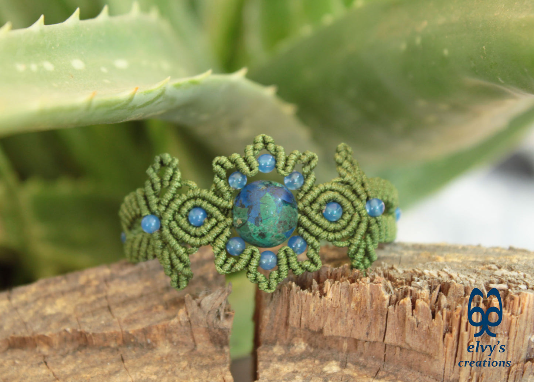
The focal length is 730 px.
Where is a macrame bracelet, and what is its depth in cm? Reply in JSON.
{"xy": [258, 214], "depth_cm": 13.3}
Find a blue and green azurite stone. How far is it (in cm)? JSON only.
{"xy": [265, 213], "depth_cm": 13.3}
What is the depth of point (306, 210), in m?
0.14
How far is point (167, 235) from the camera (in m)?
0.14
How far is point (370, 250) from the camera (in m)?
0.14
